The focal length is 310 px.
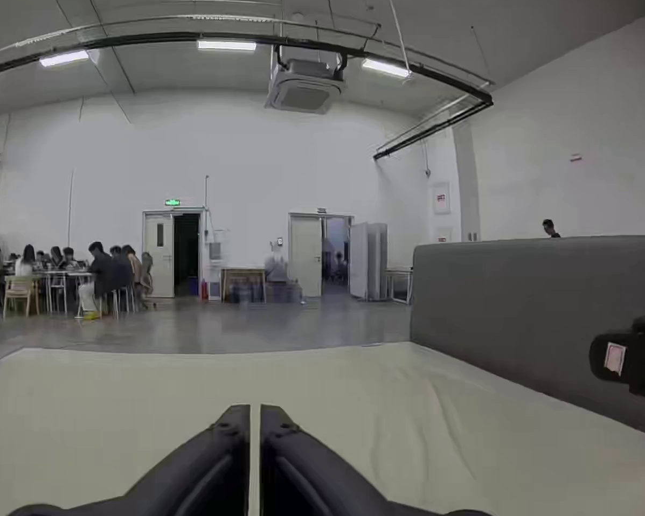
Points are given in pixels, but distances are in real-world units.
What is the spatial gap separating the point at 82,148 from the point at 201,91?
3.397 metres

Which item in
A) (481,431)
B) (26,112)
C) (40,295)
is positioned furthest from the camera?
(26,112)

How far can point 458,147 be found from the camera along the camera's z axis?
7.811 metres

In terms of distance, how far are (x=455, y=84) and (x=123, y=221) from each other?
7395mm

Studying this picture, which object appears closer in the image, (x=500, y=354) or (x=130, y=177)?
(x=500, y=354)

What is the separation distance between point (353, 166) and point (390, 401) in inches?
313.38

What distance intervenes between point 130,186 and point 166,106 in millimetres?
2292

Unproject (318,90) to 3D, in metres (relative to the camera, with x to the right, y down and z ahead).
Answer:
(0.030, -2.387, 4.007)

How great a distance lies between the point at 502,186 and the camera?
7.229 m

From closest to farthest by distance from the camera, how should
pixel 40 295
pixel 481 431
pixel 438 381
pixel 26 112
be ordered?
pixel 481 431 < pixel 438 381 < pixel 40 295 < pixel 26 112

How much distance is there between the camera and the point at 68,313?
3879 millimetres

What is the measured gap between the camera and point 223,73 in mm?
6265

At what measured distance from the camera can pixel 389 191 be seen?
8592 mm

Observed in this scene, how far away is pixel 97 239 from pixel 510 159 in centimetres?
1042.0

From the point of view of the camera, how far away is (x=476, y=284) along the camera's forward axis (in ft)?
3.860

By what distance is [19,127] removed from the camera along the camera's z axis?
190.54 inches

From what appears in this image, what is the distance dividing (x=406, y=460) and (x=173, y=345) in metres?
3.184

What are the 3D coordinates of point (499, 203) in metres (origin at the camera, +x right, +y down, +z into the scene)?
(4.749, -1.468, 7.346)

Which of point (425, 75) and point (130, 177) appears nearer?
point (425, 75)

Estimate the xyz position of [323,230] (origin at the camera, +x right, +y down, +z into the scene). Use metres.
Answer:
(0.024, -0.717, 7.934)

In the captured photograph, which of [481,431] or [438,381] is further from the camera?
[438,381]

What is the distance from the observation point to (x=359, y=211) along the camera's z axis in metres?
8.256

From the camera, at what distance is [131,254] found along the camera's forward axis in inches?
189.09
